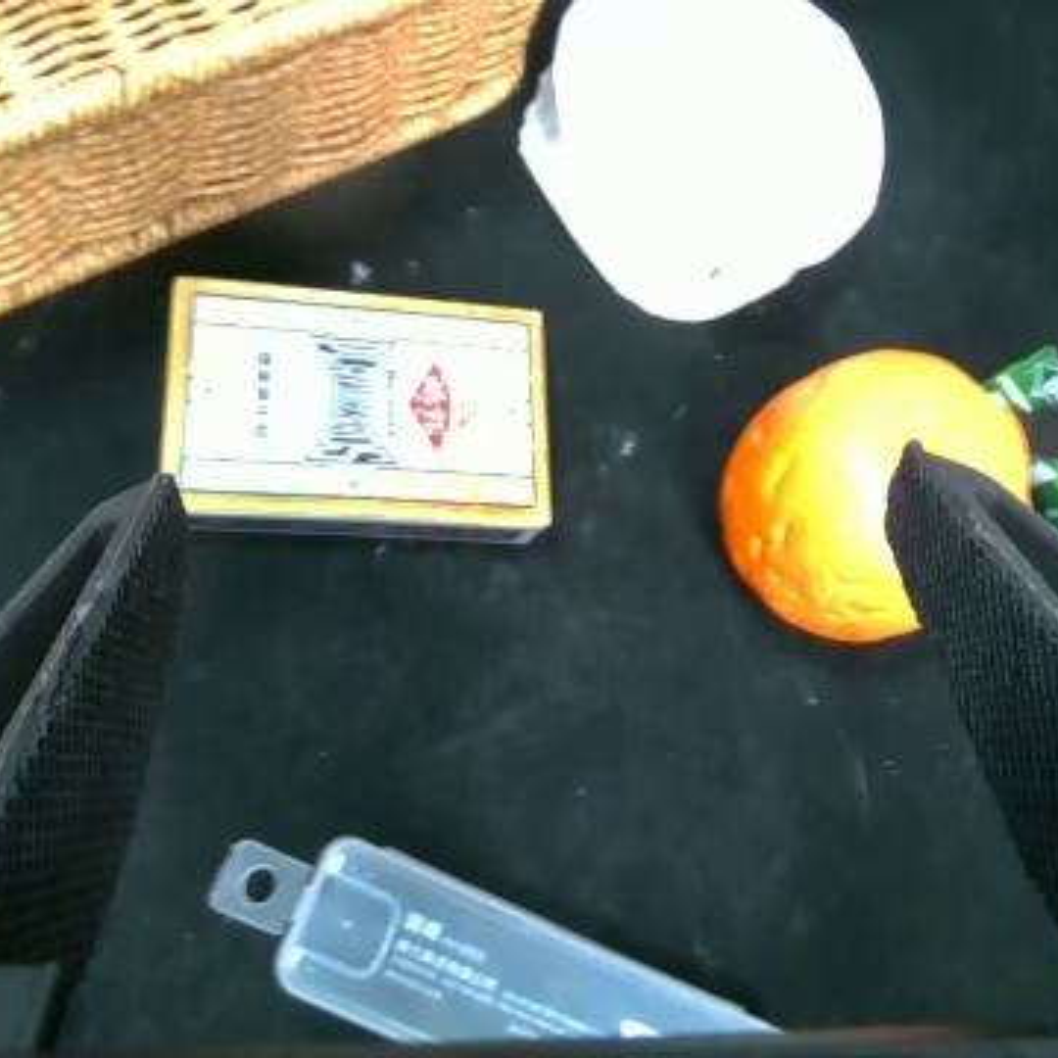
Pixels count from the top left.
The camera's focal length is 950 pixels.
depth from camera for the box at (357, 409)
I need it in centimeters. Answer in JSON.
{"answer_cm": 24}

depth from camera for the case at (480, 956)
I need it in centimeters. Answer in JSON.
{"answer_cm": 21}

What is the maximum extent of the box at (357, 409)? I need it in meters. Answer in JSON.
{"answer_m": 0.10}

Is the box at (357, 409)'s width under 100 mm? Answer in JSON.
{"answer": true}

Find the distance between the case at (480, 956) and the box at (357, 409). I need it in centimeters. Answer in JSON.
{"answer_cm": 13}

